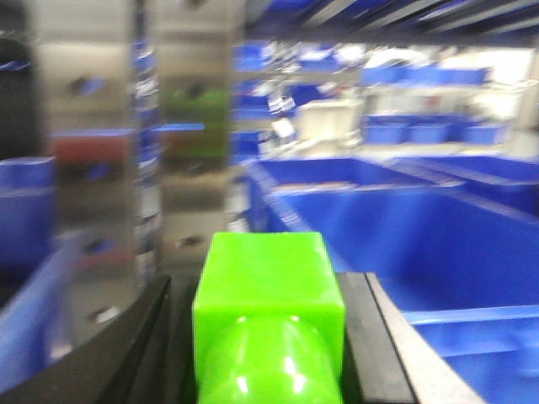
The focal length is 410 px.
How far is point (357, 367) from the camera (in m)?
0.078
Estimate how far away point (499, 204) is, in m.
0.825
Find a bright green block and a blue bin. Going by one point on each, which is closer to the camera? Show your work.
Bright green block: at (268, 307), depth ≈ 8.7 cm
Blue bin: at (453, 258), depth ≈ 67.2 cm
Comparison: 8.7 < 67.2
Answer: bright green block
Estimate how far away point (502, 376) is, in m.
0.285
